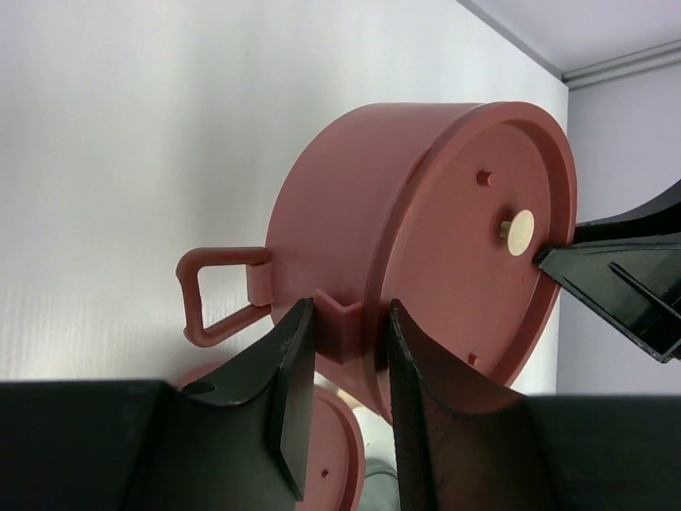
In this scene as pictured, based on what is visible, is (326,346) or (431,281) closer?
(326,346)

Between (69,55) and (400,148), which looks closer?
(400,148)

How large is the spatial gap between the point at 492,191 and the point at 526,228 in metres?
0.033

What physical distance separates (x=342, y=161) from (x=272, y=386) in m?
0.093

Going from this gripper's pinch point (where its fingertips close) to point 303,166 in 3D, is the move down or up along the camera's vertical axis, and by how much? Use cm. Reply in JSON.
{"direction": "up", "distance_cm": 5.4}

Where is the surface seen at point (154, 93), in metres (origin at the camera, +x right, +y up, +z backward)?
(-0.135, 0.115, -0.291)

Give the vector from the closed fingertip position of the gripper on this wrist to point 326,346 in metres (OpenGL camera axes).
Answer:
(-0.007, -0.010, 0.014)

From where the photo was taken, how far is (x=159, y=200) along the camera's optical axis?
29.5 centimetres

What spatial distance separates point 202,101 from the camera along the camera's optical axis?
0.313 metres

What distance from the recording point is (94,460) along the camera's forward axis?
31 mm

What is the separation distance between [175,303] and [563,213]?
10.24 inches

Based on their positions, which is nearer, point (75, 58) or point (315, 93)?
point (75, 58)

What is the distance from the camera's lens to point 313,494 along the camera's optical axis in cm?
27.4

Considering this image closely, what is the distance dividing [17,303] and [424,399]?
27.1 cm

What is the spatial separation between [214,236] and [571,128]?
2.477 feet

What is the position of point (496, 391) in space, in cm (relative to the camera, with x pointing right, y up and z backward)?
(2.6, -2.4, -7.3)

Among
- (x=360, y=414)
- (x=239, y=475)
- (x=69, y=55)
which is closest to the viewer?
(x=239, y=475)

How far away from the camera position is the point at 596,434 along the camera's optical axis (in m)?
0.031

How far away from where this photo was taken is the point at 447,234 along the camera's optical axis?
0.163 metres

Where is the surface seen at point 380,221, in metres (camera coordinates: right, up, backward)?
(0.011, 0.011, -0.129)

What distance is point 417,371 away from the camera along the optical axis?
0.272 ft

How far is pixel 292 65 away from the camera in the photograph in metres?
0.365

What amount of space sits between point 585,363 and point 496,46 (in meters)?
0.581

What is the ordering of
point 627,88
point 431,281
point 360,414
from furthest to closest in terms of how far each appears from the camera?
point 627,88, point 360,414, point 431,281

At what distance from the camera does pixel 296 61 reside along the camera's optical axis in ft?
1.206

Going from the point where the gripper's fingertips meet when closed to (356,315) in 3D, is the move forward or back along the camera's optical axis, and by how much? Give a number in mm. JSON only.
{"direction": "back", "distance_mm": 20}

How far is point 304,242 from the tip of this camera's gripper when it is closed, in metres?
0.029
